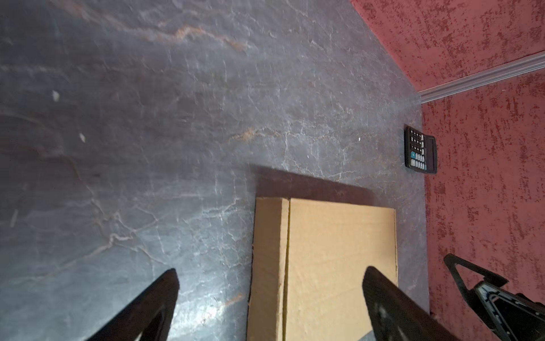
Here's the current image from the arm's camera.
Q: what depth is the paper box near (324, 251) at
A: 21.9 cm.
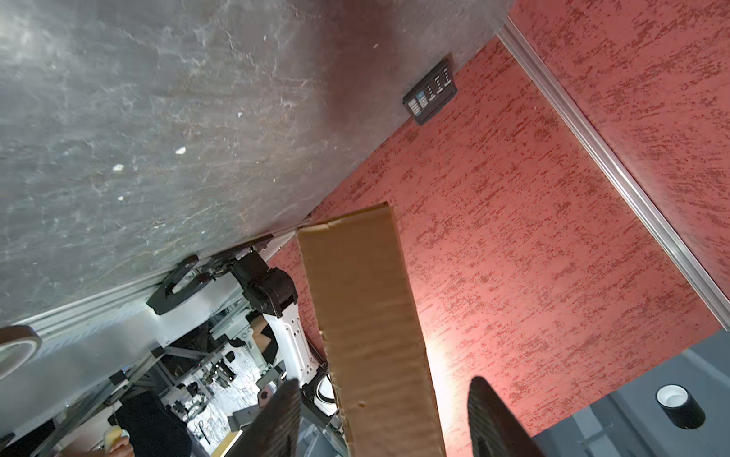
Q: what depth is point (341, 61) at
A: 34.0 cm.
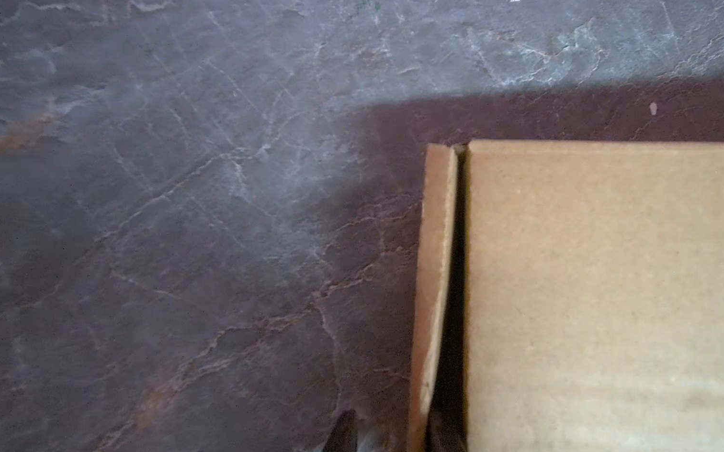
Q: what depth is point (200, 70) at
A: 14.2 cm.
